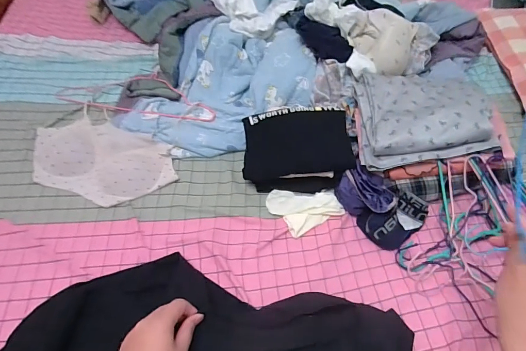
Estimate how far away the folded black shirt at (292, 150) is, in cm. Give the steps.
Edges: (243, 158), (356, 158)
Real size ≈ 25.1 cm
Apparent size = 356 - 243 = 113 px
Focal length ≈ 340 px
Depth = focal length × real size / apparent size = 340 × 25.1 / 113 = 75.5 cm
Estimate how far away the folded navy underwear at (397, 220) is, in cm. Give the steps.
Edges: (369, 240), (417, 196)
Real size ≈ 13.4 cm
Apparent size = √((417 - 369)² + (240 - 196)²) = 65 px
Depth = focal length × real size / apparent size = 340 × 13.4 / 65 = 70.1 cm
